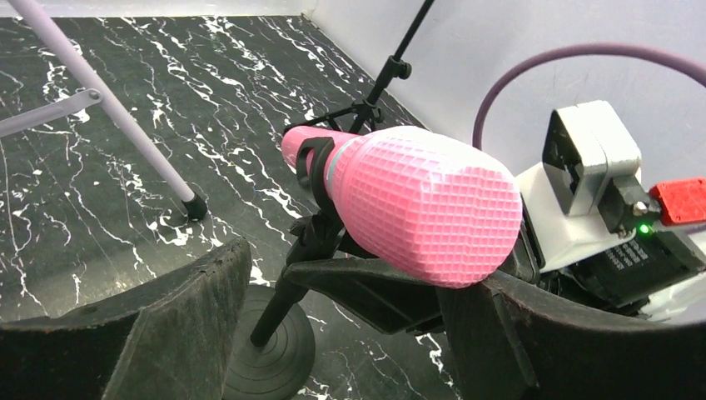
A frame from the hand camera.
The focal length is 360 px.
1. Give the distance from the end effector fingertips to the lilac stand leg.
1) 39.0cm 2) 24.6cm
2
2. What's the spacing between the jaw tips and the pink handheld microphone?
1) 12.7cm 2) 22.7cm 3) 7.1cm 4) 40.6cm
3
